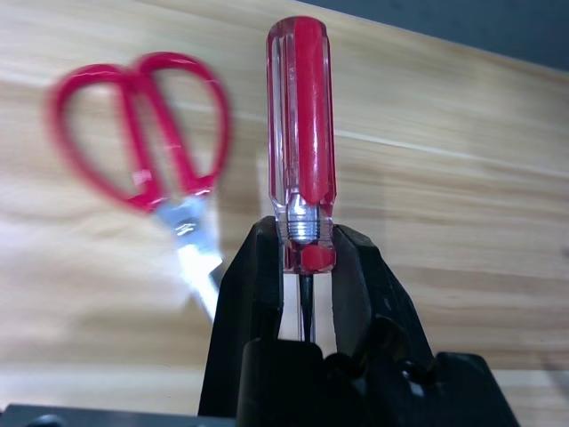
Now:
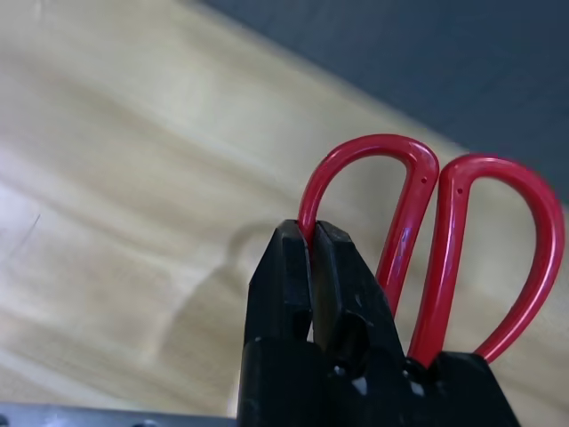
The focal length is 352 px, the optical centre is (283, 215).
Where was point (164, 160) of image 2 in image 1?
out of view
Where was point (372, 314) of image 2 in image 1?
on the gripper
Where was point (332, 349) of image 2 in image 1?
on the gripper
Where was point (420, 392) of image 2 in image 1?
on the gripper
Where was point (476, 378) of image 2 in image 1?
on the gripper
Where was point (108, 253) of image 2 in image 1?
out of view
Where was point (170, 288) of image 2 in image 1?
out of view
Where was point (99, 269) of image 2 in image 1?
out of view
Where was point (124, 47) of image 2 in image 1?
out of view
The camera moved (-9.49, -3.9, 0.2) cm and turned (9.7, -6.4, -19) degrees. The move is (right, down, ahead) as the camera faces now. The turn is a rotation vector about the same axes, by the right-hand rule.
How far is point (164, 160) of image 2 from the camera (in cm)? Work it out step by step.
In image 1: out of view, so can't triangulate
Depth: about 19.6 cm
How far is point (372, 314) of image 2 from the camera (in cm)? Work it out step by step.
In image 1: it moves with the camera, so can't triangulate
Depth: about 7.5 cm
